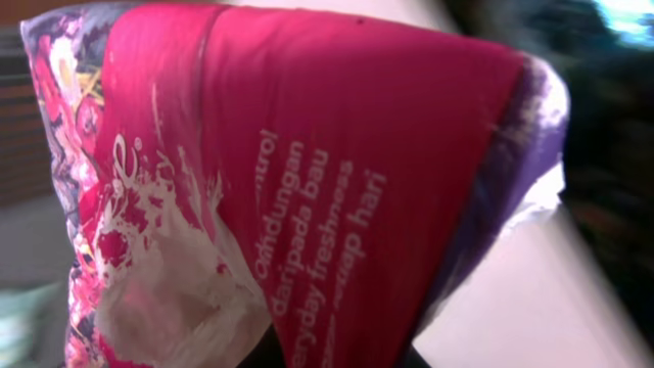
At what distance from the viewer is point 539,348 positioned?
0.51m

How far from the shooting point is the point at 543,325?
0.50 meters

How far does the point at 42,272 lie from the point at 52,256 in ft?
0.06

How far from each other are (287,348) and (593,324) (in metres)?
0.57

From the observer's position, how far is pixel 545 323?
1.617 ft

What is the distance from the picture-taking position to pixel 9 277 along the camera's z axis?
0.35m

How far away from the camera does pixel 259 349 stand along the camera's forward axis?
6.0 centimetres

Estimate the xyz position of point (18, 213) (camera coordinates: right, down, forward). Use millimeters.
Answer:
(-341, 31, 360)

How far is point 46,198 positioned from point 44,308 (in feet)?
0.40

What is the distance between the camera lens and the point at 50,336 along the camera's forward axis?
34.6 cm

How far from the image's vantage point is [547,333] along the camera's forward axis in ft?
1.63

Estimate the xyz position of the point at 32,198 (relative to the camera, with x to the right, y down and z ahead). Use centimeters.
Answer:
(-32.8, 1.5, 36.2)

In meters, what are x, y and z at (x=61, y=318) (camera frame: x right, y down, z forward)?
(-0.291, 0.145, 0.357)

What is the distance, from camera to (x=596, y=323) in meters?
0.46

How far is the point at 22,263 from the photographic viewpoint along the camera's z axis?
1.169ft

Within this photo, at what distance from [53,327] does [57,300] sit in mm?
28

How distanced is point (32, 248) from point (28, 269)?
0.074 feet

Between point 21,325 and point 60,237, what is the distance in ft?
0.31
